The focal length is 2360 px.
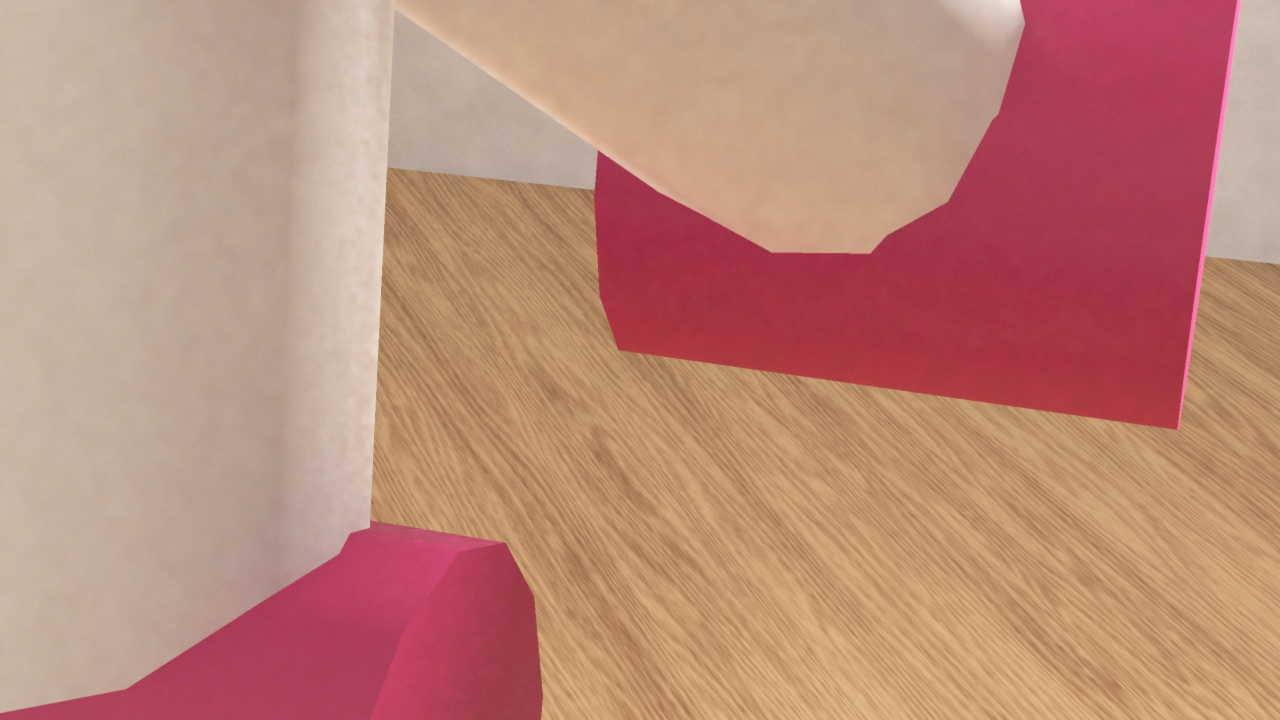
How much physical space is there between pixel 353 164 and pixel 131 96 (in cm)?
3.5

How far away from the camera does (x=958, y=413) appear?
232.6cm

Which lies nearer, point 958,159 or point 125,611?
point 125,611

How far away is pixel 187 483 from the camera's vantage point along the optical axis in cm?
30.1

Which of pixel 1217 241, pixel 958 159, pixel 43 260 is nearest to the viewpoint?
pixel 43 260

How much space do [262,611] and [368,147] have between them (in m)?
0.06

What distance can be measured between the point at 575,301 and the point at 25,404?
2257mm

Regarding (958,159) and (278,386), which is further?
(958,159)

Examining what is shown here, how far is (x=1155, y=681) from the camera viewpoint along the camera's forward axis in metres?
1.89

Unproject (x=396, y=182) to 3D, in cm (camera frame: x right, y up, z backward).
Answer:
(-29.5, 21.5, -285.9)

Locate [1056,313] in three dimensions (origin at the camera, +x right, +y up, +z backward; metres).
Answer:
(0.073, 0.008, -0.413)

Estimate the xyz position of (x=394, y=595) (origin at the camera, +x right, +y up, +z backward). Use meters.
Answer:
(-0.033, -0.031, -0.314)

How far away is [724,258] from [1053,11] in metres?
0.07

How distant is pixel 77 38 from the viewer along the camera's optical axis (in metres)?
0.28

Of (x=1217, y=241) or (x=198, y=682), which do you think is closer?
(x=198, y=682)

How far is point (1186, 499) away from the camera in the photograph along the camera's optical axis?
2176 millimetres

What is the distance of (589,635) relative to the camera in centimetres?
193.4

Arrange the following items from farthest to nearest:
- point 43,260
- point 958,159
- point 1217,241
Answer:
point 1217,241, point 958,159, point 43,260

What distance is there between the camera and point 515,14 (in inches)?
13.74

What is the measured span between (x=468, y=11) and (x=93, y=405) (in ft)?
0.30

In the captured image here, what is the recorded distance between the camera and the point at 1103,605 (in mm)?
1999

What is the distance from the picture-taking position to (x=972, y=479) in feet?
7.22

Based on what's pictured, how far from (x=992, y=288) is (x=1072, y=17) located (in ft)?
0.16
